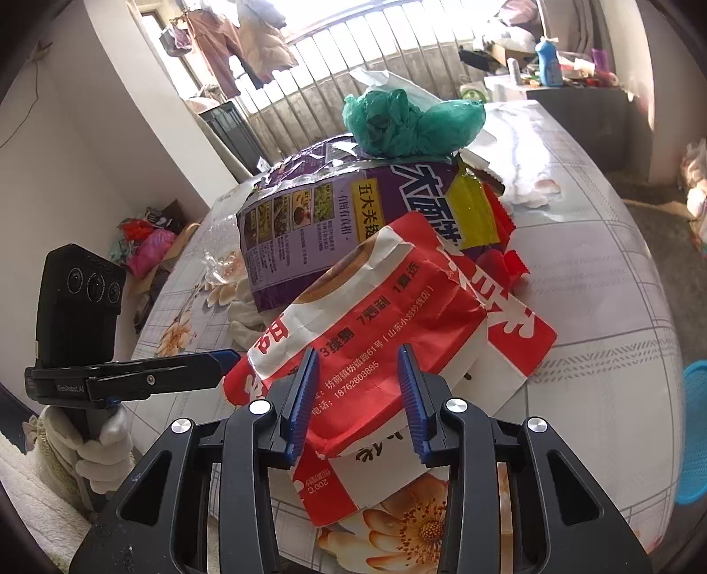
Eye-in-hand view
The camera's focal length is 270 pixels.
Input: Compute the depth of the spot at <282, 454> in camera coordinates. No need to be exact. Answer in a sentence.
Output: That's 0.06m.
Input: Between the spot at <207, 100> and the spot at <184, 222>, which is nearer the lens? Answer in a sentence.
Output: That's the spot at <184, 222>.
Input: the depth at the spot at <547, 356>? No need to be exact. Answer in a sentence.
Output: It's roughly 0.12m from the lens.
